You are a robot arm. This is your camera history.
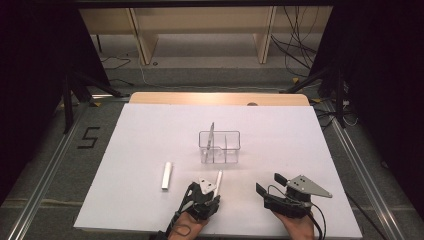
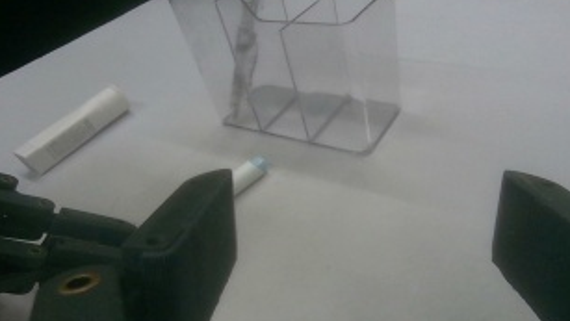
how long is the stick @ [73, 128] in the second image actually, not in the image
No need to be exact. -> 9 cm
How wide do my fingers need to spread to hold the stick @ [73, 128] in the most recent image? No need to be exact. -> 2 cm
